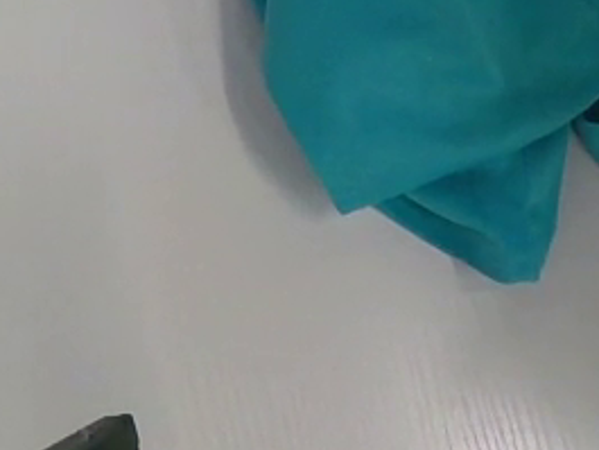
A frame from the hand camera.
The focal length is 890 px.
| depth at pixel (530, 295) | 35.8 cm |
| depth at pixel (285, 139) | 36.0 cm |
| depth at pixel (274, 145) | 35.9 cm |
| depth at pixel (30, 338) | 33.3 cm |
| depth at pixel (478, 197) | 34.3 cm |
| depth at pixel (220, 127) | 35.8 cm |
